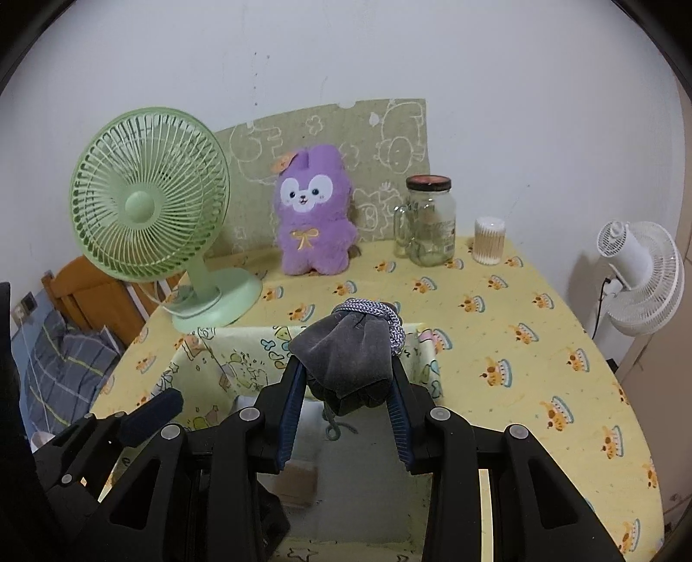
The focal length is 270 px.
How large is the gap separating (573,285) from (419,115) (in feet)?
2.019

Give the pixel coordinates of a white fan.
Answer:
[640, 277]

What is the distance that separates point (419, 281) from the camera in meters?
0.392

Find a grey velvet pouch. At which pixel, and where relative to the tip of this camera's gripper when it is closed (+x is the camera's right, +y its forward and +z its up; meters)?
(350, 363), offset (0.002, -0.020, 0.008)

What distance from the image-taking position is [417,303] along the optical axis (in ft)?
1.147

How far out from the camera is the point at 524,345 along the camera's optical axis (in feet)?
0.837

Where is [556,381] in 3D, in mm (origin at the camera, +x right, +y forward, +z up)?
(225, 205, -90)

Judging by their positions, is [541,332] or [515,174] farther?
[515,174]

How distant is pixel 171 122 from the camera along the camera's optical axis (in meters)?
0.195

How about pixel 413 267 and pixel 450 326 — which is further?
pixel 413 267

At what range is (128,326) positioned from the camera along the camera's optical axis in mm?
680

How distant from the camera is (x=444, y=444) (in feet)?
0.205

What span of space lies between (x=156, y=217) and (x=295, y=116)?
309 mm

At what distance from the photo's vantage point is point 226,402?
0.732ft

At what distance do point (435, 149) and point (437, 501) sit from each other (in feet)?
1.663

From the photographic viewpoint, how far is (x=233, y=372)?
22.2 cm

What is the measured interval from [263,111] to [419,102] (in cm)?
27.9

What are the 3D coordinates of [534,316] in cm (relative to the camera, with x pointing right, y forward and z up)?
(25.3, 28.8, -2.7)

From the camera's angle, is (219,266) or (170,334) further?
(219,266)
